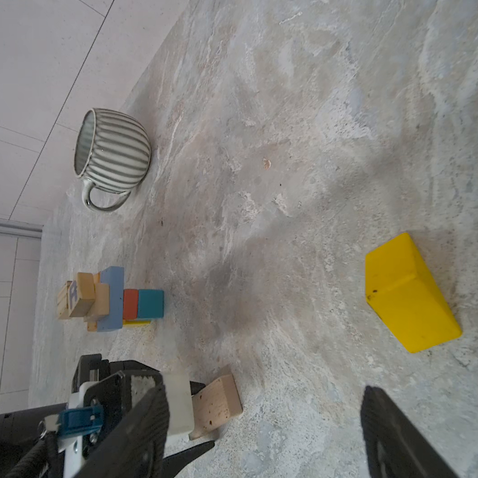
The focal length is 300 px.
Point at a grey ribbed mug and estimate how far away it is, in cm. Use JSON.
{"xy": [113, 147], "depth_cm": 37.8}
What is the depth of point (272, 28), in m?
0.292
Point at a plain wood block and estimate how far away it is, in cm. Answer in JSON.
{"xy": [216, 401], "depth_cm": 24.8}
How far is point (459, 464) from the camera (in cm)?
14.7
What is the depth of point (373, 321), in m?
0.186
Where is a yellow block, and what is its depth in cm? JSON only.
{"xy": [403, 294], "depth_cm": 15.2}
